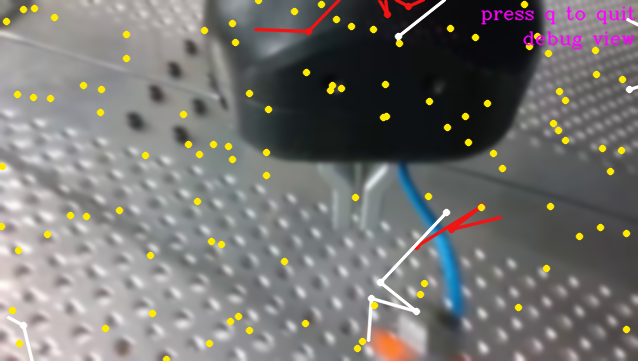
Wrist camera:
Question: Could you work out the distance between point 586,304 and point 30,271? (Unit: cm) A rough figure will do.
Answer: 30 cm

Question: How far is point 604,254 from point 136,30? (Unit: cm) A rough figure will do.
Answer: 37 cm

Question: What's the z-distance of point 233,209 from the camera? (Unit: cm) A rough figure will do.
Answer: 27 cm

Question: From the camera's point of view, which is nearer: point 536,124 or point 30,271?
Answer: Point 30,271

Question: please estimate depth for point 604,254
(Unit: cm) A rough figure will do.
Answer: 30 cm

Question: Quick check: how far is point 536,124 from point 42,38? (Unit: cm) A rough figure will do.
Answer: 39 cm

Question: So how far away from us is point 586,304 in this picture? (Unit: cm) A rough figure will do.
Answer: 27 cm

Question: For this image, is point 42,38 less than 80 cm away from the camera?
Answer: Yes

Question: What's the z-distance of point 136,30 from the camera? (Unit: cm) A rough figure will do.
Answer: 36 cm

